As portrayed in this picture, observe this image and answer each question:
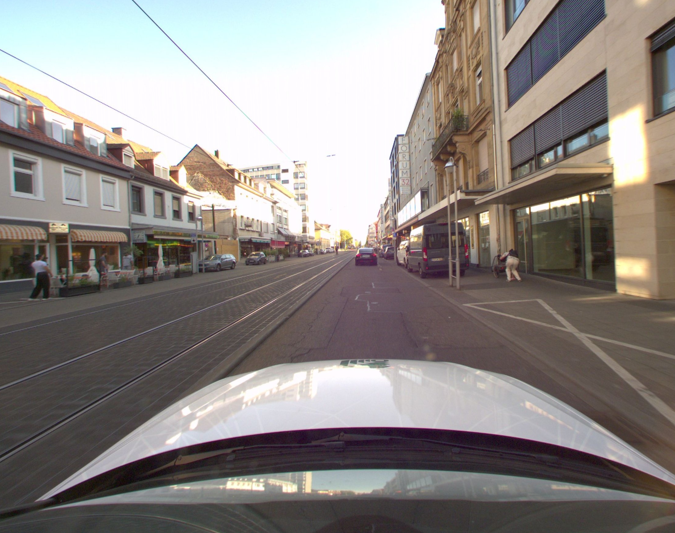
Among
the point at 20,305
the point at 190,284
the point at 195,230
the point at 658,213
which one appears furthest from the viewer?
the point at 195,230

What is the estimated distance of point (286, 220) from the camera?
6600 centimetres

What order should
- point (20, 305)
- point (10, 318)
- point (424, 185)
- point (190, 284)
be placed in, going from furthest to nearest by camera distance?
1. point (424, 185)
2. point (190, 284)
3. point (20, 305)
4. point (10, 318)

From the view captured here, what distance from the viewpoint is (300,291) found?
9956 mm

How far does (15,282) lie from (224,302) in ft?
44.5

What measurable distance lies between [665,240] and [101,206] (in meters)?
26.4

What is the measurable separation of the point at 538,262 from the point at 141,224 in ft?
83.8

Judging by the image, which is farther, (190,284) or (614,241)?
(190,284)

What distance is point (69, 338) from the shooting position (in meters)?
5.78

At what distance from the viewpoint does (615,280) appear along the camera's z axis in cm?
726

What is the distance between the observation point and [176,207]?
90.8ft

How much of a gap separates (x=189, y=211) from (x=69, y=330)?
25740 mm

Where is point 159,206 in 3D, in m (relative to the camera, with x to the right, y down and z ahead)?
(-14.57, -4.96, 25.47)

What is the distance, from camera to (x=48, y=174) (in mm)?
16729

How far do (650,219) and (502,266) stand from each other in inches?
208

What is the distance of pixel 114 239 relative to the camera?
2020 cm

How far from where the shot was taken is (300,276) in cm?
1592

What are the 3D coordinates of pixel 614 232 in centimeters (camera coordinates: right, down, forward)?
(725, -86, 716)

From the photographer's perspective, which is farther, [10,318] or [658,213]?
[10,318]

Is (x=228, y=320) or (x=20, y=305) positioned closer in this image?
(x=228, y=320)

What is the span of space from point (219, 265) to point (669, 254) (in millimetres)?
26668

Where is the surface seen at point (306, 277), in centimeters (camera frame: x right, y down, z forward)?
(-150, 50, 1501)

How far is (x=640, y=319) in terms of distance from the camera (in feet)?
16.1
